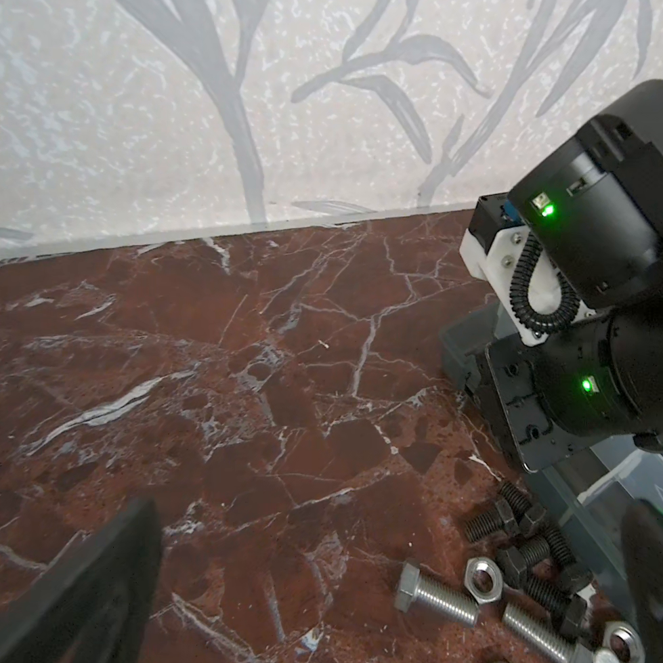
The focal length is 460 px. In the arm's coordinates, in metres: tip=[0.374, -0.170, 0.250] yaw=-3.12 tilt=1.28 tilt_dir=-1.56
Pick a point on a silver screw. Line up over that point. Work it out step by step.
Silver screw: at (439, 599)
Spot straight below the gripper: below the image
Error right in the image: about 0.039 m
Error up in the image: about 0.041 m
Image right, in the arm's axes = (cos(yaw), sin(yaw)) = (cos(-3.12), sin(-3.12)) = (-1.000, -0.022)
Image up, in the arm's axes = (-sin(yaw), cos(yaw)) = (0.022, -1.000)
Move = error right * image right + error up * image up = 0.039 * (-1.000, -0.022) + 0.041 * (0.022, -1.000) = (-0.038, -0.042) m
New position = tip + move = (0.374, -0.170) + (-0.038, -0.042) = (0.336, -0.212) m
Distance to move = sqrt((-0.038)^2 + (-0.042)^2) = 0.057 m
Lined up already (within 0.02 m)? 0.057 >= 0.02, so no
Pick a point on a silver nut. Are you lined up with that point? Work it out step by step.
Silver nut: at (482, 579)
Spot straight below the gripper: below the image
Error right in the image: about 0.069 m
Error up in the image: about 0.054 m
Image right, in the arm's axes = (cos(yaw), sin(yaw)) = (cos(-3.12), sin(-3.12)) = (-1.000, -0.022)
Image up, in the arm's axes = (-sin(yaw), cos(yaw)) = (0.022, -1.000)
Move = error right * image right + error up * image up = 0.069 * (-1.000, -0.022) + 0.054 * (0.022, -1.000) = (-0.068, -0.056) m
New position = tip + move = (0.374, -0.170) + (-0.068, -0.056) = (0.306, -0.226) m
Distance to move = sqrt((-0.068)^2 + (-0.056)^2) = 0.088 m
Lined up (within 0.02 m)? 0.088 >= 0.02, so no
